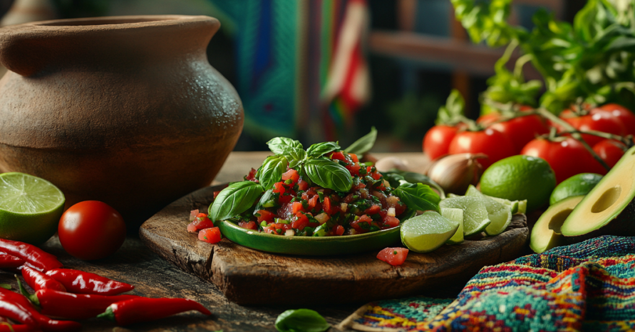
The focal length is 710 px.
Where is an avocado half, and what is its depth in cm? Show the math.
Location: (552, 225)
Edges: (534, 251), (573, 196)
Apparent size = √((573 − 534)² + (251 − 196)²) = 67 px
True size ≈ 5.2 cm
Depth = focal length × true size / apparent size = 710 × 5.2 / 67 = 55.1 cm
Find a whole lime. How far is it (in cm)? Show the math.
Location: (520, 180)
Edges: (480, 177), (555, 183)
Apparent size = √((555 − 480)² + (183 − 177)²) = 75 px
True size ≈ 6.4 cm
Depth = focal length × true size / apparent size = 710 × 6.4 / 75 = 60.6 cm
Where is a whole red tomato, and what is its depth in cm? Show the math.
Location: (563, 157)
Edges: (525, 145), (606, 170)
Apparent size = √((606 − 525)² + (170 − 145)²) = 85 px
True size ≈ 8.1 cm
Depth = focal length × true size / apparent size = 710 × 8.1 / 85 = 67.7 cm
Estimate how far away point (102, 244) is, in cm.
53.5
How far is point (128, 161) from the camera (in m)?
0.57
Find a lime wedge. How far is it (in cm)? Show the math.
Location: (427, 231)
Edges: (401, 238), (457, 224)
Apparent size = √((457 − 401)² + (238 − 224)²) = 58 px
True size ≈ 4.0 cm
Depth = focal length × true size / apparent size = 710 × 4.0 / 58 = 49.0 cm
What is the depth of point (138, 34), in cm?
57.1
